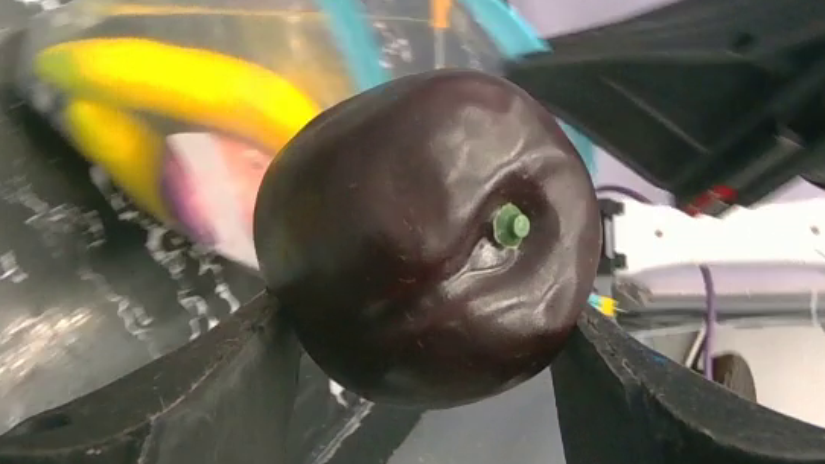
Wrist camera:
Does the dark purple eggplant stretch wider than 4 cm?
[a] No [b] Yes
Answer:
b
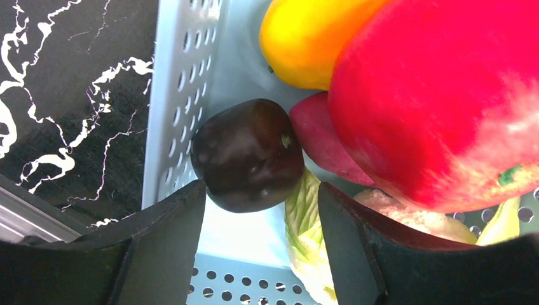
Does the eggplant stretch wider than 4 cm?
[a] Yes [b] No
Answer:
a
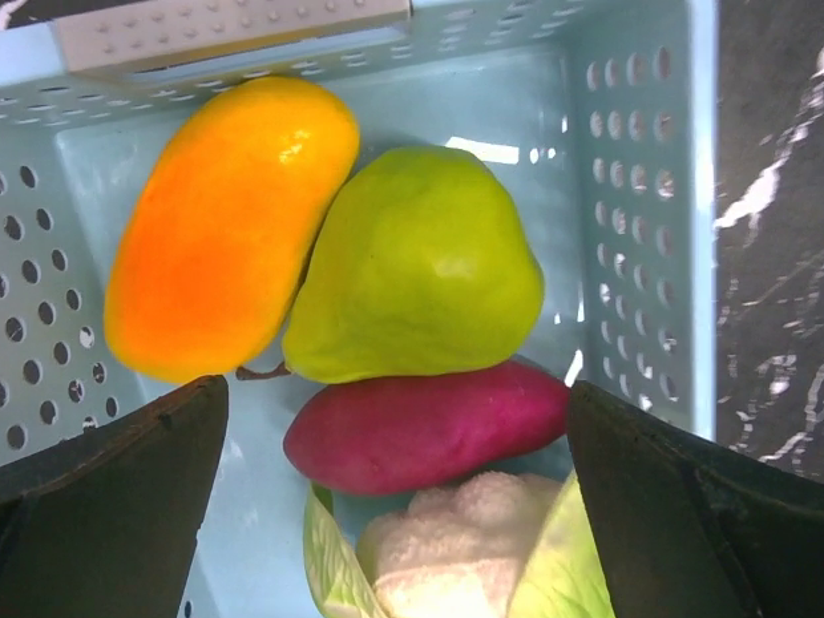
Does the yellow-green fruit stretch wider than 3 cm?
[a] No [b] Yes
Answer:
b
